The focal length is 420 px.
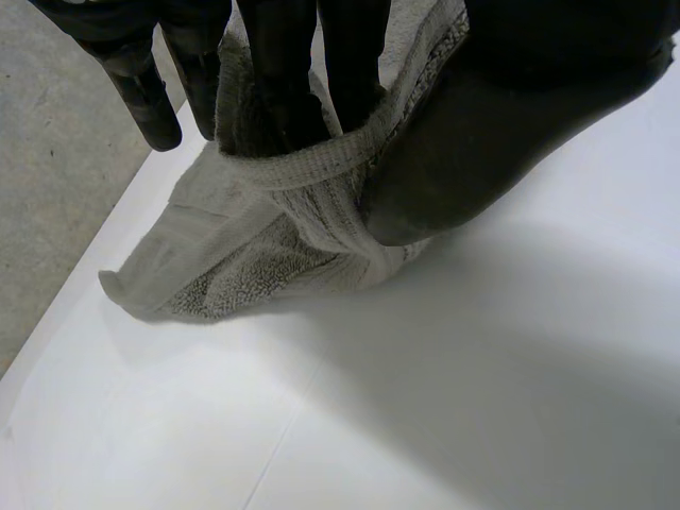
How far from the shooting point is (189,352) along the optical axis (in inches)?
10.55

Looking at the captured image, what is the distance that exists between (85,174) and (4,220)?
0.113 meters

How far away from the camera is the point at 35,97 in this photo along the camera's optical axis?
1.752ft

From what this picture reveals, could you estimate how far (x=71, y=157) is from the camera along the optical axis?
56.9cm

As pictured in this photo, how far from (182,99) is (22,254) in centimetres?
31.6

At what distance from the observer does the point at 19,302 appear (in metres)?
0.555

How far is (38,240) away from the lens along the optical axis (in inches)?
22.00

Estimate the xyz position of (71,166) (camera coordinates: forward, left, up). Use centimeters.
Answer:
(57.1, 37.2, 12.7)

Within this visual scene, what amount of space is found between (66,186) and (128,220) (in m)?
0.122

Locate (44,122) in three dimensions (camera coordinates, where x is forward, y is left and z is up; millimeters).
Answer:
(544, 391, 179)

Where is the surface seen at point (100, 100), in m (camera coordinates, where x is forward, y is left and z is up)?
(0.582, 0.338, 0.223)

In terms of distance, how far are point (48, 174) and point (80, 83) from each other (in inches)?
5.20

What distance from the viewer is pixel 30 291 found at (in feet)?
1.840

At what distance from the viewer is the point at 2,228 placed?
53.2cm

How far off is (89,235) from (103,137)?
5.57 inches

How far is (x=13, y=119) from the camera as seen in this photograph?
52.3 cm

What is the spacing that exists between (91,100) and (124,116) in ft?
0.145

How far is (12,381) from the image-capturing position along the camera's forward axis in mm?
512
